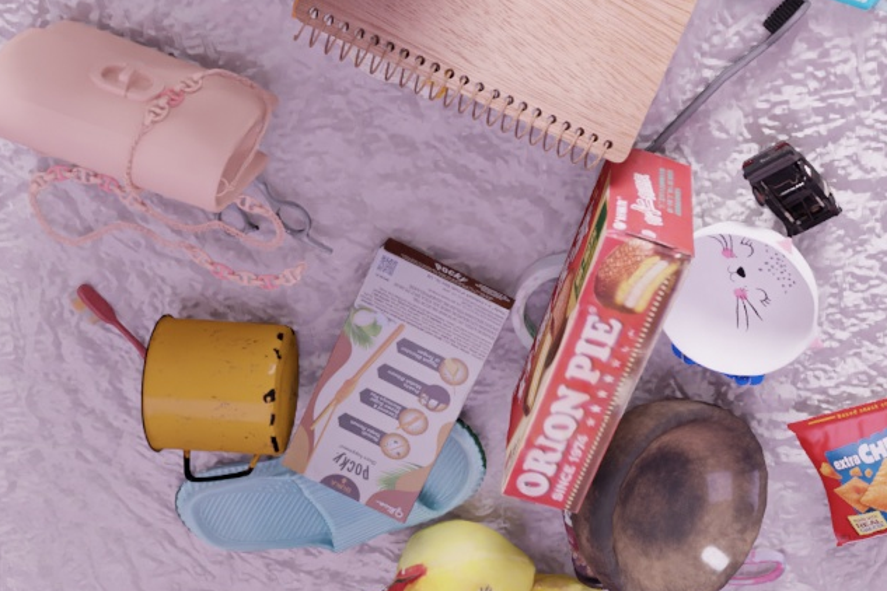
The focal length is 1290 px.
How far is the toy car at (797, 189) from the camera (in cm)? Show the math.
Endpoints: (763, 149), (812, 228)
Actual span: about 6.2 cm
Span in the image = sqrt((812 - 763)^2 + (228 - 149)^2) = 93 px
Depth = focal length * actual span / span in the image = 1290 * 6.2 / 93 = 86.0 cm
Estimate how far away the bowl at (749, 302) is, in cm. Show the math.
Endpoints: (774, 232), (723, 374)
Actual span: about 10.5 cm
Span in the image = sqrt((774 - 723)^2 + (374 - 232)^2) = 151 px
Depth = focal length * actual span / span in the image = 1290 * 10.5 / 151 = 89.7 cm
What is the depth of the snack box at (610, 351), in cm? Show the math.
Endpoints: (670, 158), (530, 502)
Actual span: about 25.2 cm
Span in the image = sqrt((670 - 530)^2 + (502 - 158)^2) = 371 px
Depth = focal length * actual span / span in the image = 1290 * 25.2 / 371 = 87.6 cm
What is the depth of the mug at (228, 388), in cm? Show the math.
Endpoints: (219, 320), (219, 480)
Actual span: about 11.7 cm
Span in the image = 480 - 320 = 160 px
Depth = focal length * actual span / span in the image = 1290 * 11.7 / 160 = 94.3 cm
